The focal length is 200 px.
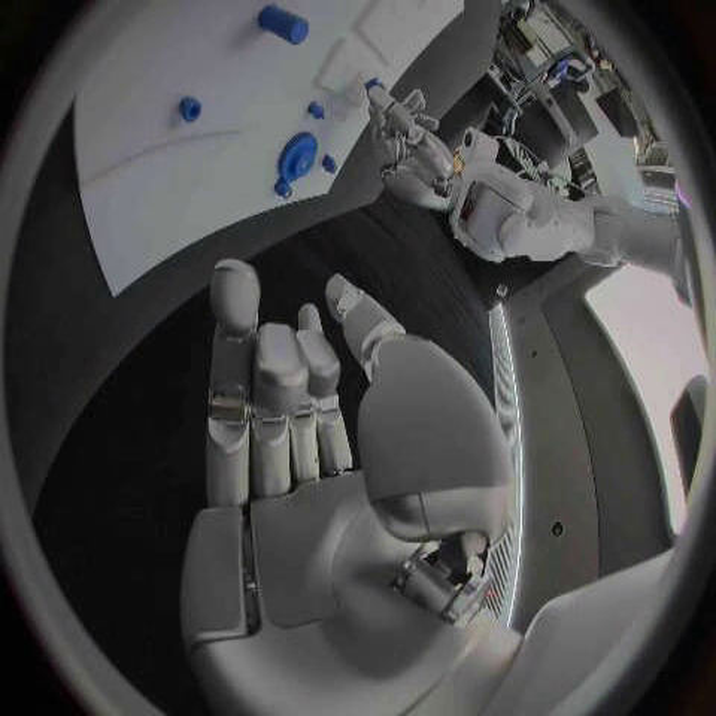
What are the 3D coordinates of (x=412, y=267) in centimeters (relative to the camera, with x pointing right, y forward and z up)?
(40.6, 125.2, 48.4)

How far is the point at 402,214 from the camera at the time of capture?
148.9cm

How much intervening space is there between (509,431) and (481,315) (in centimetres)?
108.3

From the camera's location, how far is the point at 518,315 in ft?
5.687

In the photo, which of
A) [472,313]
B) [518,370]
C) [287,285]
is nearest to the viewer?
[287,285]

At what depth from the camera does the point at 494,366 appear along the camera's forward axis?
1643mm

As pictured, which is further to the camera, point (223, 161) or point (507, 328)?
point (507, 328)

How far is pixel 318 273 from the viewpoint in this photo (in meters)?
0.776

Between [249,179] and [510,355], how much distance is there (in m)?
2.143

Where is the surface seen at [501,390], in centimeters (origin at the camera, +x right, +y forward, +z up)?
(130.1, 143.8, -22.4)

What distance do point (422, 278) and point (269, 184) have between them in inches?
49.64

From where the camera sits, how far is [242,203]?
20.0 cm

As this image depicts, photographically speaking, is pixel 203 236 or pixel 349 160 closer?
pixel 203 236

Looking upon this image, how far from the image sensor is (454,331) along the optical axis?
1312mm

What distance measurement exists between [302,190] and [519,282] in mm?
2701

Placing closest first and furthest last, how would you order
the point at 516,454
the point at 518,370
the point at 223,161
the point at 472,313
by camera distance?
the point at 223,161, the point at 516,454, the point at 518,370, the point at 472,313

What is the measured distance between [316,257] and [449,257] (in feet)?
5.446

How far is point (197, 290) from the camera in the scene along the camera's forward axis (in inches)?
9.71

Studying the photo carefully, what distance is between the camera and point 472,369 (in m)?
1.316

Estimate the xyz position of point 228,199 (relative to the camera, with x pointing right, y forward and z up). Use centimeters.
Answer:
(-14.0, 17.6, 14.5)

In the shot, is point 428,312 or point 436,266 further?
point 436,266

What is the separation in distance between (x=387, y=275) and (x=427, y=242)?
87.6 cm

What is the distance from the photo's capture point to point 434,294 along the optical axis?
4.305 feet
